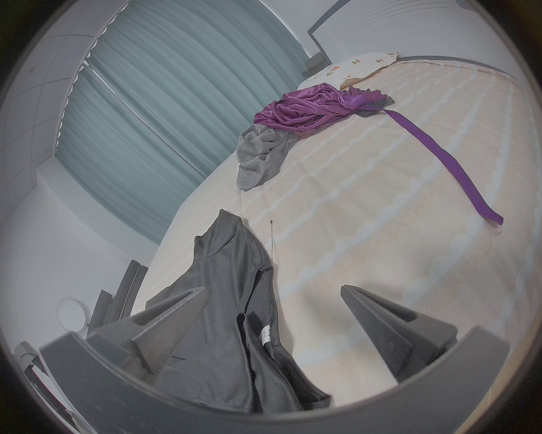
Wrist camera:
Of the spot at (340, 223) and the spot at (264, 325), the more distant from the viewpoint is the spot at (340, 223).
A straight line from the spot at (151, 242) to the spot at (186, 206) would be 1709 millimeters long.
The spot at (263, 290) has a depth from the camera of 175 millimeters.
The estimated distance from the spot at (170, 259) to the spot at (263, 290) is 566 millimeters.
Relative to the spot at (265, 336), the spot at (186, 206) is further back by 979 millimeters.
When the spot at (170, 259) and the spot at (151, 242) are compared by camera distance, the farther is the spot at (151, 242).
